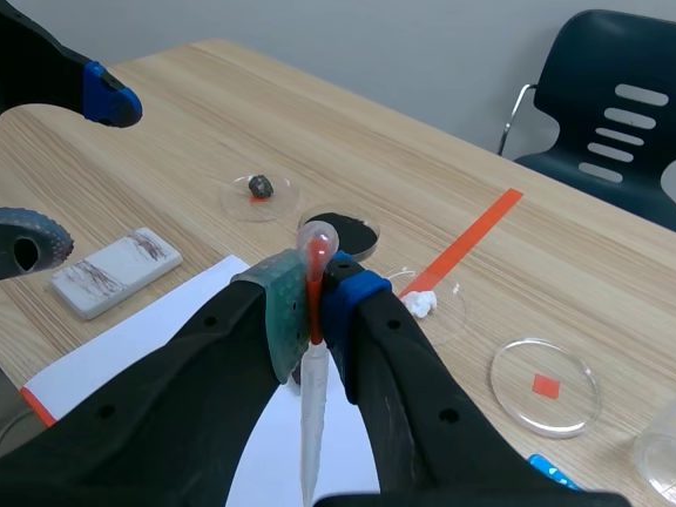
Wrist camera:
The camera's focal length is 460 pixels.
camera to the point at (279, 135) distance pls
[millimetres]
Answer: 654
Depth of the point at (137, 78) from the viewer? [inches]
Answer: 29.9
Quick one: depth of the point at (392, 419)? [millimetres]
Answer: 73
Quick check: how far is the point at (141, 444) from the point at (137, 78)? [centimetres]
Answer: 81.9
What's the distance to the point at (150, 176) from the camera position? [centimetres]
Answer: 56.7
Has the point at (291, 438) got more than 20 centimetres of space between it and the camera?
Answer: yes
